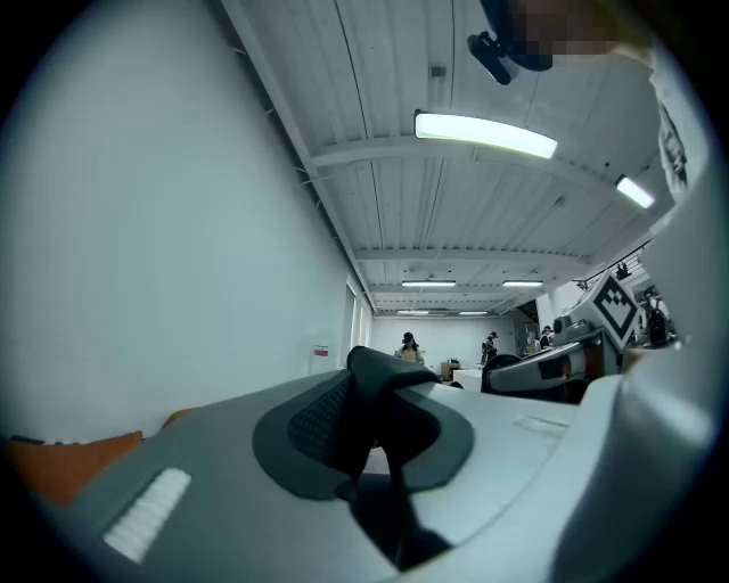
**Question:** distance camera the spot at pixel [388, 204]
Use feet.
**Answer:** 7.0 feet.

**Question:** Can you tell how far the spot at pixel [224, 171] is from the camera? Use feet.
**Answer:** 2.4 feet.

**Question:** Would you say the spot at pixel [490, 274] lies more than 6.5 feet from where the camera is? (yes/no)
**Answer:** Yes.

